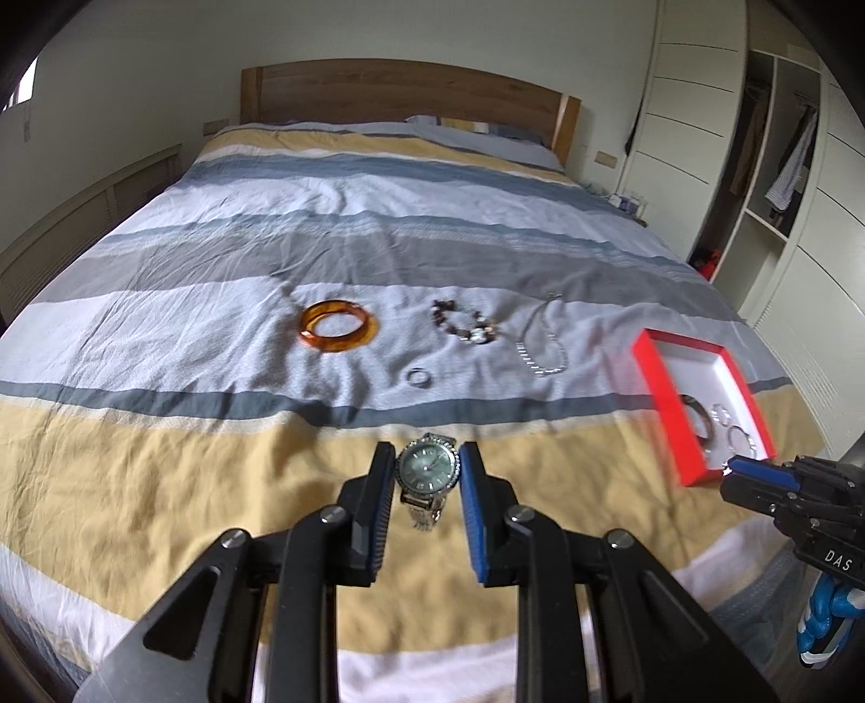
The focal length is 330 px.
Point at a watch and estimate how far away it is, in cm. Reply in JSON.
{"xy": [427, 464], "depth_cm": 11.1}
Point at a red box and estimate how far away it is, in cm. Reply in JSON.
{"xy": [677, 364], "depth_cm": 38.1}
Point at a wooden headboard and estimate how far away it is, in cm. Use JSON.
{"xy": [340, 91], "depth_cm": 122.0}
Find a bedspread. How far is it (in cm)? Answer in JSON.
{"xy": [169, 411], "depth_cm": 22.2}
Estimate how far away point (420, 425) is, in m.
0.27
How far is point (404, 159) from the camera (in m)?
1.03
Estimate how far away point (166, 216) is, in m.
0.53
